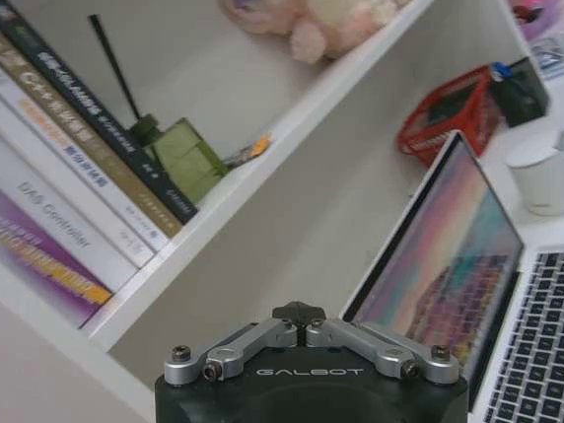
| point (536, 128) depth (from camera) | 0.78 m |
| farthest of point (551, 50) and point (226, 249) | point (551, 50) |
| sensor-to-point (39, 219) distance | 0.33 m |
| point (477, 387) distance to camera | 0.42 m |
| lens-to-point (531, 33) distance | 1.17 m |
